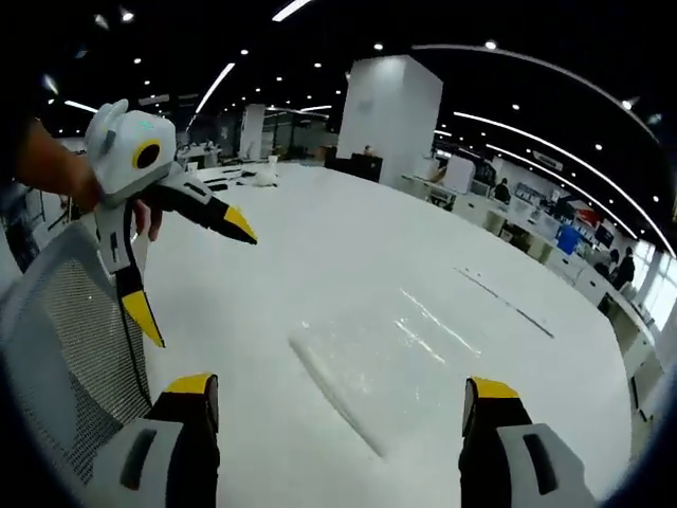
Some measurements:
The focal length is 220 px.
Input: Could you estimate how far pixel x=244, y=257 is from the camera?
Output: About 0.377 metres.
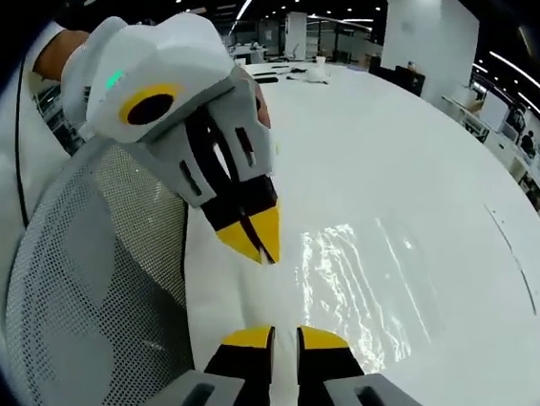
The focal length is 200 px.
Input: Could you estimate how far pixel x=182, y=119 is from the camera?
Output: About 0.114 metres.
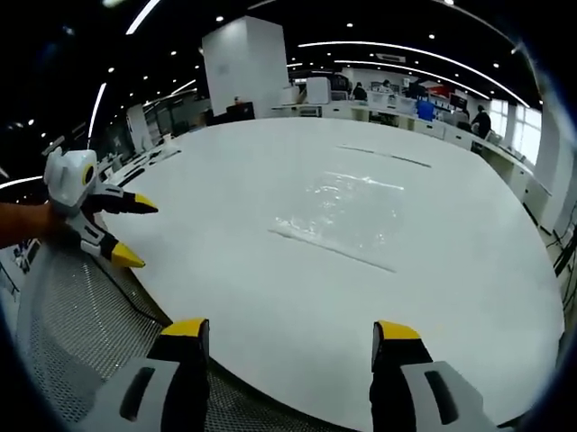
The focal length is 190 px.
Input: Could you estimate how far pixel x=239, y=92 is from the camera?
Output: About 2.003 metres.
